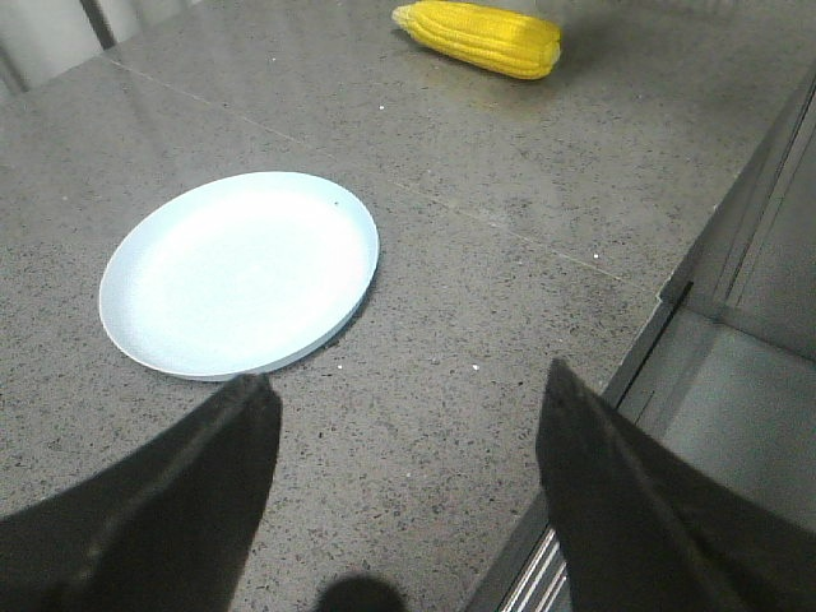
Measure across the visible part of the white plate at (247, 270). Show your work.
True span ≈ 18.0 cm
Edges: (100, 303), (378, 248)
Apparent span = √((378 − 100)² + (303 − 248)²) = 283 px
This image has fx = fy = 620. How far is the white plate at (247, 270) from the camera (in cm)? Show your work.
Depth = focal length × true span ÷ apparent span = 620 × 18.0 ÷ 283 = 39.4 cm
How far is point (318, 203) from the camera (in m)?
0.46
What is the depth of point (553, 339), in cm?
37.3
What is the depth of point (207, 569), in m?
0.09
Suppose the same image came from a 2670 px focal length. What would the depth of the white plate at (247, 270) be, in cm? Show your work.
Depth = focal length × true span ÷ apparent span = 2670 × 18.0 ÷ 283 = 169.8 cm
